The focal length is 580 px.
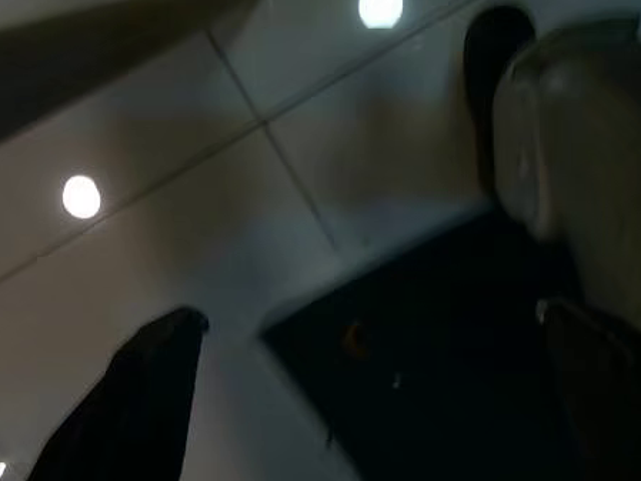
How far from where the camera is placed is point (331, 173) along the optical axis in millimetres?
637

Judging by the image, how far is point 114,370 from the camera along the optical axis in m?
0.086

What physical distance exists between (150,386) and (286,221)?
0.571 meters

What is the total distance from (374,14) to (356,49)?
1.48 inches

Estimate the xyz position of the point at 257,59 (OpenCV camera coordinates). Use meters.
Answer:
(-0.065, -0.189, 0.604)

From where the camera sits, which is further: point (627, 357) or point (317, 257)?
point (317, 257)

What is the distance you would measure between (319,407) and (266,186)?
27.9 cm

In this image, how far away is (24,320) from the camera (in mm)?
722

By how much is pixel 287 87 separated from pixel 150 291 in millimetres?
289

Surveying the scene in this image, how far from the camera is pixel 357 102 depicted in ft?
2.009

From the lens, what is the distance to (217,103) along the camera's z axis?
2.042 feet

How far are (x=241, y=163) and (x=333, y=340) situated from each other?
231mm

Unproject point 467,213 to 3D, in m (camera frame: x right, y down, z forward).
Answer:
(0.160, -0.030, 0.638)

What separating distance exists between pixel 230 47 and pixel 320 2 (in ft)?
0.339

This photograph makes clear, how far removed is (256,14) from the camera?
0.592m

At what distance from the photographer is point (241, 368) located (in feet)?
2.322

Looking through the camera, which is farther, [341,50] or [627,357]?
[341,50]

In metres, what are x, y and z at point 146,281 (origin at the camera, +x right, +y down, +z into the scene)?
(-0.206, 0.049, 0.690)

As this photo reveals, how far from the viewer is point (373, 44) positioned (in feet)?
1.944

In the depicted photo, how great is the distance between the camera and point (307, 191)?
2.114 feet

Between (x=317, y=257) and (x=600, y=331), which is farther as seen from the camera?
(x=317, y=257)
